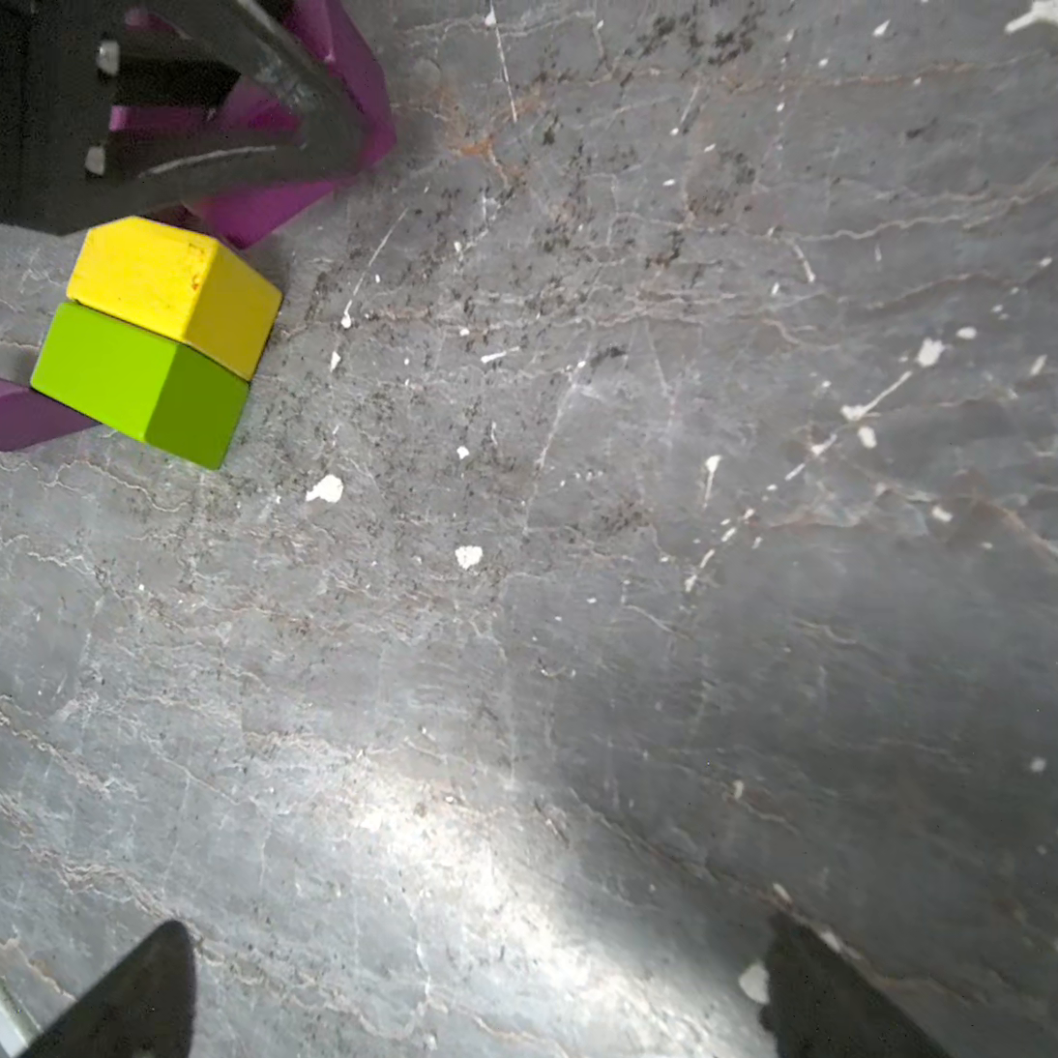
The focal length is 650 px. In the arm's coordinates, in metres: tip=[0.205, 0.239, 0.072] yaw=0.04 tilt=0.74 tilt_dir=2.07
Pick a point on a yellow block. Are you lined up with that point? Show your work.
Yellow block: at (155, 276)
Spot straight below the gripper: (599, 862)
Gap right in the image ≈ -0.121 m
Gap up in the image ≈ 0.151 m
Image right, in the arm's axes = (cos(yaw), sin(yaw)) = (cos(0.04), sin(0.04)) = (0.999, 0.040)
Image up, in the arm's axes = (-sin(yaw), cos(yaw)) = (-0.040, 0.999)
Move = gap right × image right + gap up × image up = -0.121 × (0.999, 0.040) + 0.151 × (-0.040, 0.999) = (-0.127, 0.146) m
New position = tip + move = (0.205, 0.239) + (-0.127, 0.146) = (0.078, 0.385) m
Length of the move = √((-0.127)² + 0.146²) = 0.194 m
Lined up (within 0.02 m)? 0.194 ≥ 0.02, so no
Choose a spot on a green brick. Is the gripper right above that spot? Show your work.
Green brick: at (130, 376)
Spot straight below the gripper: (599, 862)
Gap right in the image ≈ -0.128 m
Gap up in the image ≈ 0.123 m
Image right, in the arm's axes = (cos(yaw), sin(yaw)) = (cos(0.04), sin(0.04)) = (0.999, 0.040)
Image up, in the arm's axes = (-sin(yaw), cos(yaw)) = (-0.040, 0.999)
Move = gap right × image right + gap up × image up = -0.128 × (0.999, 0.040) + 0.123 × (-0.040, 0.999) = (-0.133, 0.118) m
New position = tip + move = (0.205, 0.239) + (-0.133, 0.118) = (0.072, 0.357) m
Length of the move = √((-0.133)² + 0.118²) = 0.178 m
Lined up (within 0.02 m)? 0.178 ≥ 0.02, so no
